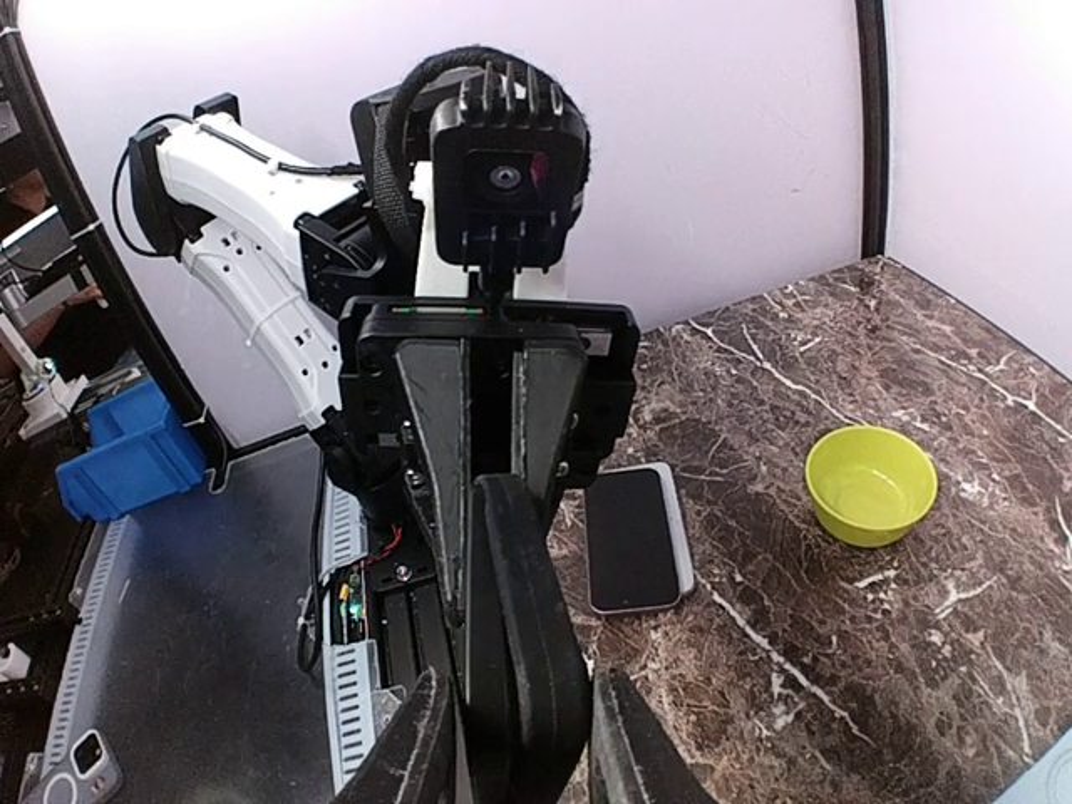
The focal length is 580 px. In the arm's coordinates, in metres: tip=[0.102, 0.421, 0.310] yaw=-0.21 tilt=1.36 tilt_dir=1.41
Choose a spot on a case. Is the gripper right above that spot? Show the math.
Case: pixel (523, 637)
Going straight down, the gripper lands at: (522, 695)
Gap right in the image ≈ 0.003 m
Gap up in the image ≈ 0.003 m
Image right, in the arm's axes = (cos(yaw), sin(yaw)) = (cos(-0.21), sin(-0.21)) = (0.978, -0.208)
Image up, in the arm's axes = (-sin(yaw), cos(yaw)) = (0.208, 0.978)
Move = gap right · image right + gap up · image up = 0.003 · (0.978, -0.208) + 0.003 · (0.208, 0.978) = (0.004, 0.002) m
Target = tip + move = (0.102, 0.421) + (0.004, 0.002) = (0.106, 0.423) m
Distance to move = √(0.004² + 0.002²) = 0.004 m
Lined up (within 0.02 m)? 0.004 < 0.02, so yes
